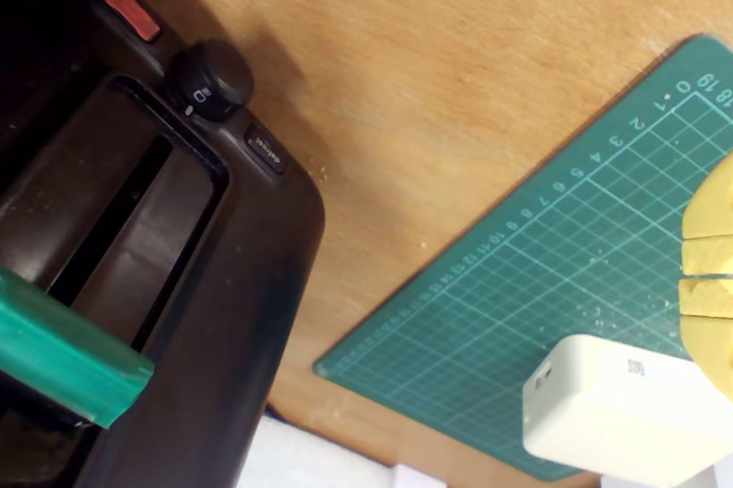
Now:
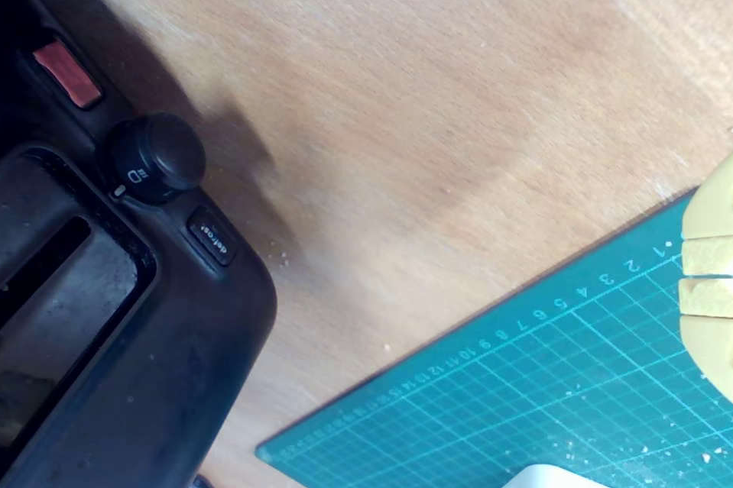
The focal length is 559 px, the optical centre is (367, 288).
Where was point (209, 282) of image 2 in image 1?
[270, 188]
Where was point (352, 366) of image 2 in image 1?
[393, 269]
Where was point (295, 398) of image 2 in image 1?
[344, 310]
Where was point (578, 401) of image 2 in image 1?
[601, 266]
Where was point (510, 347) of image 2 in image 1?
[535, 224]
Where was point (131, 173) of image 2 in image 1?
[196, 94]
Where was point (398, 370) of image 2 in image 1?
[436, 265]
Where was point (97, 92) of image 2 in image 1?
[156, 27]
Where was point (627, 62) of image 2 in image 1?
out of view
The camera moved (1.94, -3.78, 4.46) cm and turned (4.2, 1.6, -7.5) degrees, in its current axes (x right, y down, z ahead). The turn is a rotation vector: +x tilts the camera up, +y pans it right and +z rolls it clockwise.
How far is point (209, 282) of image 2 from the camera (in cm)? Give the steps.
Same point in image 1: (270, 188)
Lens distortion: small
With the camera's turn undone = (270, 188) rotated by (-4.2, -1.6, 7.5) degrees = (266, 217)
Parallax in y = 217 - 282 = -65 px
Pixels from centre = 217 - 288 = -71 px
Depth = (focal length · move down - pixels from centre · move ahead) / parallax = (559 · (-3.78) - (-71) · 4.46) / (-65) = (-2113.02 - (-316.66)) / (-65) = -1796.36 / (-65) = 27.6 cm
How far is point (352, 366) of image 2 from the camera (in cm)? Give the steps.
Same point in image 1: (393, 269)
Lens distortion: small
With the camera's turn undone = (393, 269) rotated by (-4.2, -1.6, 7.5) degrees = (377, 312)
Parallax in y = 312 - 366 = -54 px
Pixels from centre = 312 - 288 = 24 px
Depth = (focal length · move down - pixels from centre · move ahead) / parallax = (559 · (-3.78) - 24 · 4.46) / (-54) = (-2113.02 - 107.04) / (-54) = -2220.06 / (-54) = 41.1 cm
